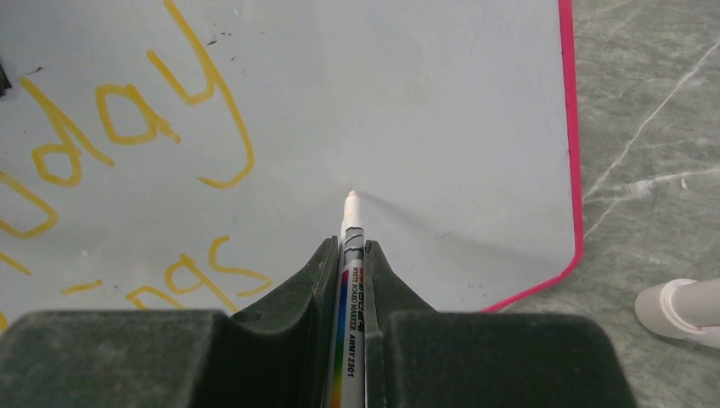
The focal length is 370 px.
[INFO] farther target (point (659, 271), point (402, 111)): point (659, 271)
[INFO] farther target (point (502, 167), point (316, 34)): point (502, 167)
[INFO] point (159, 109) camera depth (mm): 151
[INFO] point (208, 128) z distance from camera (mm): 158
